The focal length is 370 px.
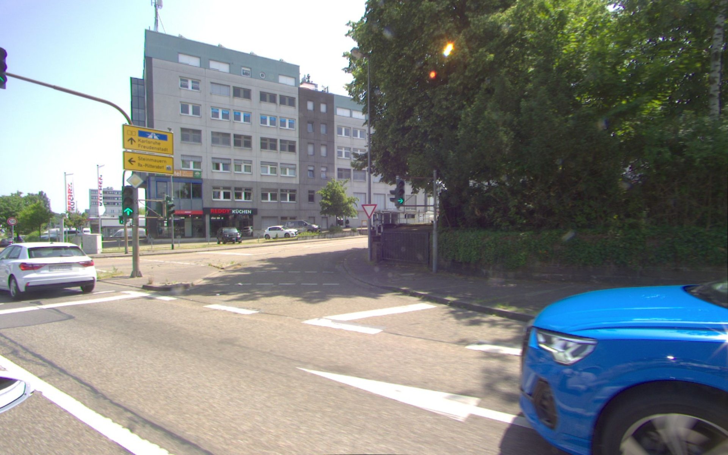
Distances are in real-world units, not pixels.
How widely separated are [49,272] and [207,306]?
4536mm

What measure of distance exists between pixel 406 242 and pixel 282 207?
3326cm

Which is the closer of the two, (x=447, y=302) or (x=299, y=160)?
(x=447, y=302)

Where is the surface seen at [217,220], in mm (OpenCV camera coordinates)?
(-18219, -1721, 46069)

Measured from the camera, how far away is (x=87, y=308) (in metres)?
7.98

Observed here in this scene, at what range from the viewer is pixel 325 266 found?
18214 millimetres

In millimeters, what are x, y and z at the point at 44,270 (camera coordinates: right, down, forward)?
(-7900, 865, 9205)

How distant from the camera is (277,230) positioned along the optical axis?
141 feet

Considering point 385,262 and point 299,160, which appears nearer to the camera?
point 385,262

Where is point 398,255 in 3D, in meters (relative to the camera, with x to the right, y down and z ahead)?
(1.60, 0.94, 17.30)

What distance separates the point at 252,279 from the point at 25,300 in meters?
5.96

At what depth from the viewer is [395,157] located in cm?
2222

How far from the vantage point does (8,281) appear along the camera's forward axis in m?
9.57

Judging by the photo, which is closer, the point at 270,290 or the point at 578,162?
the point at 578,162

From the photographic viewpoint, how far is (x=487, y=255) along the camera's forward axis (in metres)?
11.1

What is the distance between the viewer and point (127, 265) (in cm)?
1918

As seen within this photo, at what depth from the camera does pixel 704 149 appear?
8.23m

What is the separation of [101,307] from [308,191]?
44.9 metres

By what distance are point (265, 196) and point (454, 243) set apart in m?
40.3

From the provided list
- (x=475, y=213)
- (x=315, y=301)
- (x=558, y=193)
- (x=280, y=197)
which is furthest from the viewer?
(x=280, y=197)

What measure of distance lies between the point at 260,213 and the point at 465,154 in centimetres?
4063

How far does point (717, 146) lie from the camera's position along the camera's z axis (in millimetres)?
8067

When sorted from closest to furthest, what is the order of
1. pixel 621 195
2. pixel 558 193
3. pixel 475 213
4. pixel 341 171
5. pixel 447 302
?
pixel 447 302 → pixel 621 195 → pixel 558 193 → pixel 475 213 → pixel 341 171
